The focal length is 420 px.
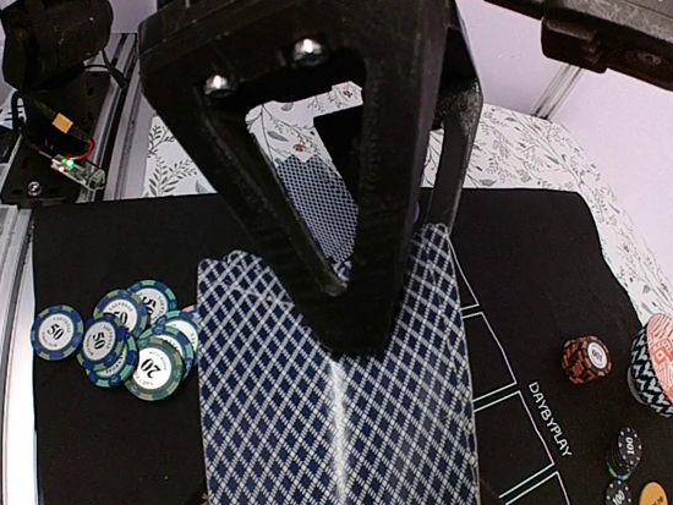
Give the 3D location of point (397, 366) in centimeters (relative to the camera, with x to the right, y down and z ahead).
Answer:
(1.2, 2.3, 8.3)

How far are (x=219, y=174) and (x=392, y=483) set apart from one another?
0.071 meters

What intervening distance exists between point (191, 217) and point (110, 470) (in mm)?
189

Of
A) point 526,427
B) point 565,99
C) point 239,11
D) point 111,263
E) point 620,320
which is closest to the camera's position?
point 239,11

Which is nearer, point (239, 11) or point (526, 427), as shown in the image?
point (239, 11)

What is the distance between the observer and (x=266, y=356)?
0.270 feet

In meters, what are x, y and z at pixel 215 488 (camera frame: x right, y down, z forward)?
(-0.022, 0.042, 0.065)

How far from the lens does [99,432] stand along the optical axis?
0.202m

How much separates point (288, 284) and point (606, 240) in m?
0.569

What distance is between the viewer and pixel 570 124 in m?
0.684

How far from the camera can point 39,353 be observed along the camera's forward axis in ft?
0.696

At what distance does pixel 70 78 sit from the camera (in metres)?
0.277

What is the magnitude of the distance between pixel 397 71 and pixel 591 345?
0.362 metres

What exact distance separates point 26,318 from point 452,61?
287mm

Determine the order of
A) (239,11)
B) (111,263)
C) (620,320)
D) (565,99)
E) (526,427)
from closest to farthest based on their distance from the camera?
(239,11) → (111,263) → (526,427) → (620,320) → (565,99)

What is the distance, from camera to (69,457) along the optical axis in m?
0.186

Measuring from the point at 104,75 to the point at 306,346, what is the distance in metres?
0.451

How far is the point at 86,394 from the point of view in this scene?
212 mm

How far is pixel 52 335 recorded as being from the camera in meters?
0.221

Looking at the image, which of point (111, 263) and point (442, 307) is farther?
point (111, 263)

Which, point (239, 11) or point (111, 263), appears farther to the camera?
point (111, 263)

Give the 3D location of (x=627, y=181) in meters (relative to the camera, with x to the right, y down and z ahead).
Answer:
(0.491, -0.122, 0.580)

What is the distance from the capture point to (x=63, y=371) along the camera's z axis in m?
0.214
